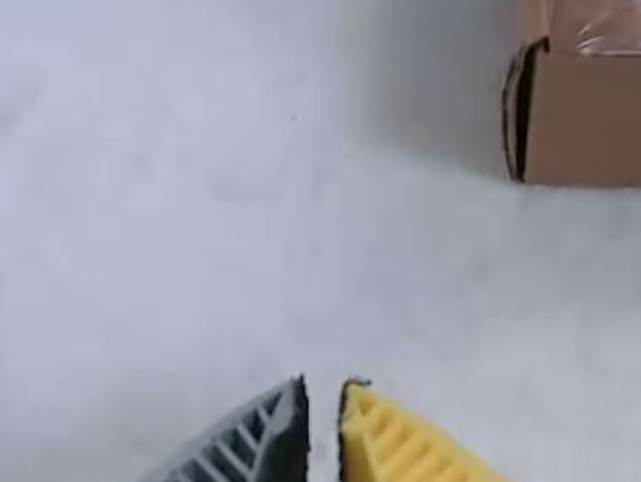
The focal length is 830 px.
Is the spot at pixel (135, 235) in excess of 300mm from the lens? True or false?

False.

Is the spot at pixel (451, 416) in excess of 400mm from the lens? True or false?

False.

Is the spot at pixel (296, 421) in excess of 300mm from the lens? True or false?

False.

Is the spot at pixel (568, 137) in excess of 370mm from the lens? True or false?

False.

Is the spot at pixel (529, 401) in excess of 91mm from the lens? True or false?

True.

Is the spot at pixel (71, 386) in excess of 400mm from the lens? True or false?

False.

